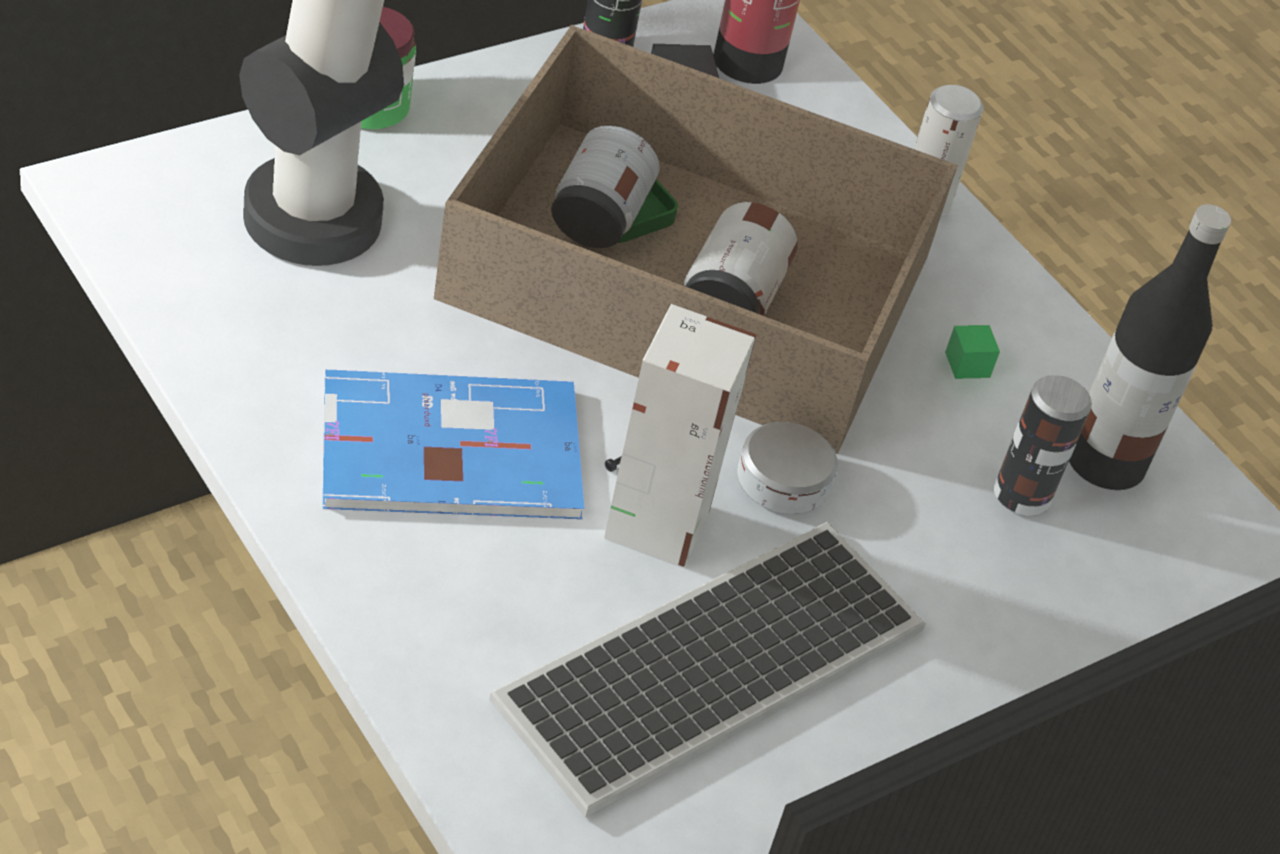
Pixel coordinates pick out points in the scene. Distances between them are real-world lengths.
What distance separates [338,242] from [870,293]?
0.512 metres

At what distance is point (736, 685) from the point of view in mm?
1901

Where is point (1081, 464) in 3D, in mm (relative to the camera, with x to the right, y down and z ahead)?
(401, 34, 2140)

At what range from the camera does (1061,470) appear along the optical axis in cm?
206.3

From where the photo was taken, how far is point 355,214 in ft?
7.176

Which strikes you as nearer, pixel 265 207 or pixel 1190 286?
pixel 1190 286

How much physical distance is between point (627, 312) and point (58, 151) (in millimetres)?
791

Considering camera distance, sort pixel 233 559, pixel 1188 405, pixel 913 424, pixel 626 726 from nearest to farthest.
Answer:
1. pixel 626 726
2. pixel 913 424
3. pixel 233 559
4. pixel 1188 405

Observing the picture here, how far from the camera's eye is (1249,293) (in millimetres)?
3716

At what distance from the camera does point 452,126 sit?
234.9 cm

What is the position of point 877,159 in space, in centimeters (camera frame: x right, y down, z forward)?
(22.8, -25.7, 225.9)

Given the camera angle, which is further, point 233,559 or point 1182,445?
point 233,559

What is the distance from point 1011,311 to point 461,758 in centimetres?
77.1

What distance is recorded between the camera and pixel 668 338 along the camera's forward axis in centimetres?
187.3

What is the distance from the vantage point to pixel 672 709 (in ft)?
6.150

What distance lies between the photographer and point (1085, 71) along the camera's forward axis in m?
4.054

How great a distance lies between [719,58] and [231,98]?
0.565m

